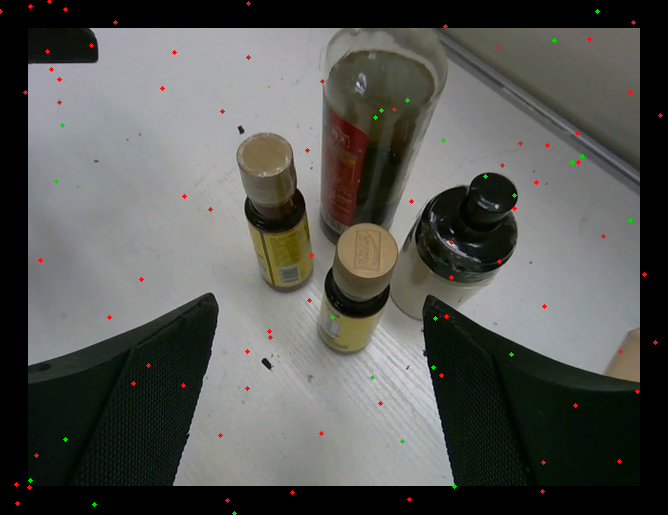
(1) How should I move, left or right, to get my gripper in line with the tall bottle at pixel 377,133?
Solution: Right.
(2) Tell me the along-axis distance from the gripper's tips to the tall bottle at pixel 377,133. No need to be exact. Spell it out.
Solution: Ten centimetres.
